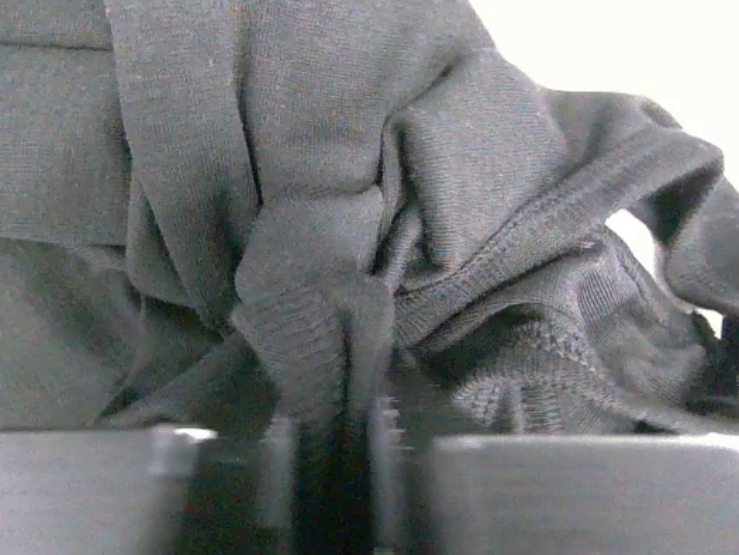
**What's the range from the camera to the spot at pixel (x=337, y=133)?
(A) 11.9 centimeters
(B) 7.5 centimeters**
A

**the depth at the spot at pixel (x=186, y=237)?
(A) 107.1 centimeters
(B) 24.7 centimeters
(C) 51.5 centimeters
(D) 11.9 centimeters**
D

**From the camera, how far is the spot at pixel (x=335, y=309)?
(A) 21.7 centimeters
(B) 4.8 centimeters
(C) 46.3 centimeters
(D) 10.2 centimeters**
D

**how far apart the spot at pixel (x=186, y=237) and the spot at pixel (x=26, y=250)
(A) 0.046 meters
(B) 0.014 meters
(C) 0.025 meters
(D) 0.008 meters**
A

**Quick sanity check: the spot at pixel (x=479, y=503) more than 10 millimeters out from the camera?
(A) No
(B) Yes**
B

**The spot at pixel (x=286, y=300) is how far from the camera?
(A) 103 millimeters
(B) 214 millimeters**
A

